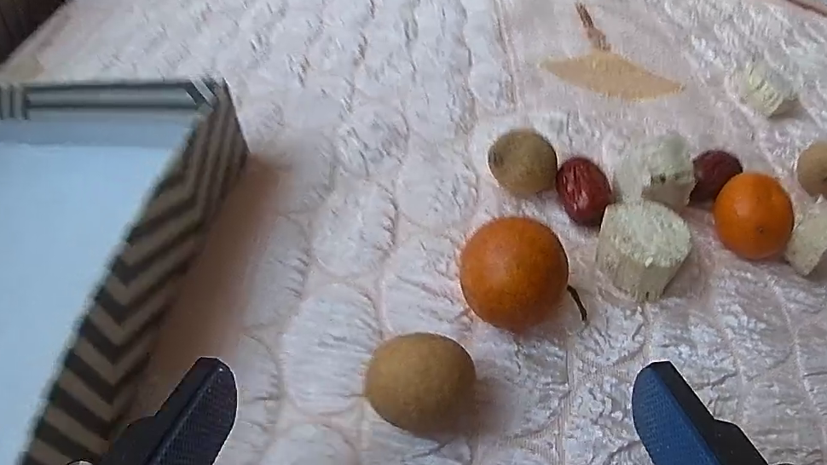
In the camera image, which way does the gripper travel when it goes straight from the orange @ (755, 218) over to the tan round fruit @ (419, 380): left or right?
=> left
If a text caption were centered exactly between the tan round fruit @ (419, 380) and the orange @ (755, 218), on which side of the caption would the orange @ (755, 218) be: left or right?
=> right
